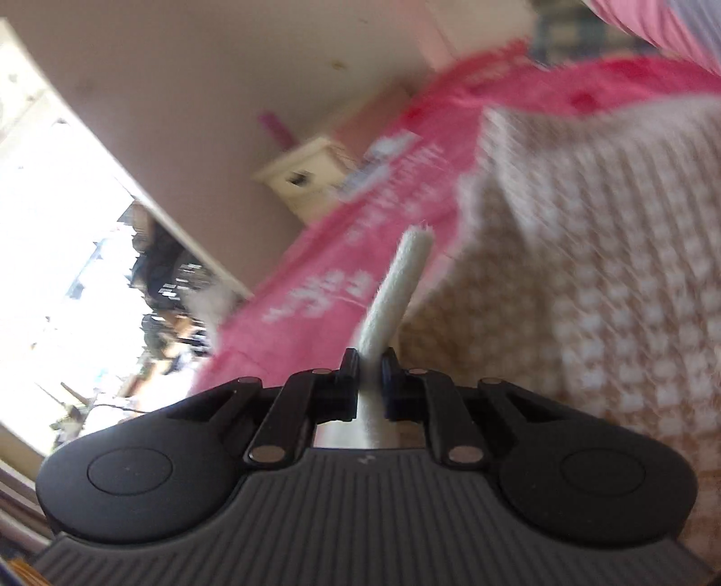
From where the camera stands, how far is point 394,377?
0.099m

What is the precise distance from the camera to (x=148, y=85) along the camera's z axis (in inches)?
38.68

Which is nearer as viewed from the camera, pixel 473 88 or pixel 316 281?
pixel 316 281

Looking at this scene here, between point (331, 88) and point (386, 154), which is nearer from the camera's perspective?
point (386, 154)

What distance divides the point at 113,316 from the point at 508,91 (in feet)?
10.500

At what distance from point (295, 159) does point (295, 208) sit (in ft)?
0.952

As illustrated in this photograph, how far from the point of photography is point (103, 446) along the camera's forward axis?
49mm

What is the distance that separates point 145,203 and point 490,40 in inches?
54.21

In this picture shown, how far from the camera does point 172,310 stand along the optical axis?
171.3cm

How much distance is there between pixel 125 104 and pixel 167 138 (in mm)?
269

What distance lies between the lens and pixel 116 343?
2383 millimetres

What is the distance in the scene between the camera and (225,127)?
1157mm

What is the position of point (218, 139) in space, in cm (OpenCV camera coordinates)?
(-58.9, -57.5, 115.2)

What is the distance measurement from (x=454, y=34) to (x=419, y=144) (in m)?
0.512

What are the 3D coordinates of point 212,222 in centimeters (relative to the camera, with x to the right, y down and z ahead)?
(-60.8, -24.7, 121.0)

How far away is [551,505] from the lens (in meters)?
0.042

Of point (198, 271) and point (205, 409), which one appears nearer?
point (205, 409)

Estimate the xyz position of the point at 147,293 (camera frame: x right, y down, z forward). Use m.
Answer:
(-1.188, 0.043, 1.543)

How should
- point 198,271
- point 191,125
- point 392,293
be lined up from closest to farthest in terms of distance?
point 392,293
point 191,125
point 198,271

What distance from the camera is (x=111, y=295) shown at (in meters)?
2.347

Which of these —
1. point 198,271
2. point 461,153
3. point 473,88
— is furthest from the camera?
point 198,271

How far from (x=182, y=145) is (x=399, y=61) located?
86.5cm

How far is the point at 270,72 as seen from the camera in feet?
3.893
